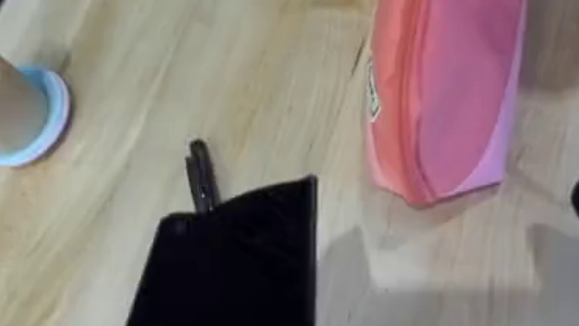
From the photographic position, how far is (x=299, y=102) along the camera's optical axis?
38.1 centimetres

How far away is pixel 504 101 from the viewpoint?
310 mm

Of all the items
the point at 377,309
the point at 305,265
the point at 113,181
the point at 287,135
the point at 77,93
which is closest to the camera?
the point at 305,265

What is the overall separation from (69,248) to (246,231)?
0.29 meters

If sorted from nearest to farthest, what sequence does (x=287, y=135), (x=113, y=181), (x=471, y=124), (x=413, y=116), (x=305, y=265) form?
(x=305, y=265) < (x=413, y=116) < (x=471, y=124) < (x=287, y=135) < (x=113, y=181)

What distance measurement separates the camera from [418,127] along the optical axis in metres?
0.27

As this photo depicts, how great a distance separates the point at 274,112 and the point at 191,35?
0.10 meters

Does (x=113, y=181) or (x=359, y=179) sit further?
(x=113, y=181)

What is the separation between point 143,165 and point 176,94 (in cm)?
5.5

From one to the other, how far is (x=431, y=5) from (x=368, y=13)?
11.4 centimetres

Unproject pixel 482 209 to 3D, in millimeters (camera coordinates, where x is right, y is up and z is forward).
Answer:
(112, -27, 325)

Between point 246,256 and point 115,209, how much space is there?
28.8cm

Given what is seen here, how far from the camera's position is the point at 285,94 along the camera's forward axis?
38.6 centimetres

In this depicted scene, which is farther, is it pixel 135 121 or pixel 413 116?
pixel 135 121

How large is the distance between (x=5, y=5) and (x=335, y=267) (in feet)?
1.19

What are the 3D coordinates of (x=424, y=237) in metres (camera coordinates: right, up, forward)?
(0.079, -0.043, 0.330)

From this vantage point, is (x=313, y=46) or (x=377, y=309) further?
(x=313, y=46)

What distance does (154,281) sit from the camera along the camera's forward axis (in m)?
0.12

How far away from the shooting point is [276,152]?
1.227 feet

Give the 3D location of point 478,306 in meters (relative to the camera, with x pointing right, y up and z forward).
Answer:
(0.104, -0.078, 0.310)

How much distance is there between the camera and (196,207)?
0.37 m

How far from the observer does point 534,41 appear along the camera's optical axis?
0.35m

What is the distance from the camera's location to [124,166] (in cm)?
40.3
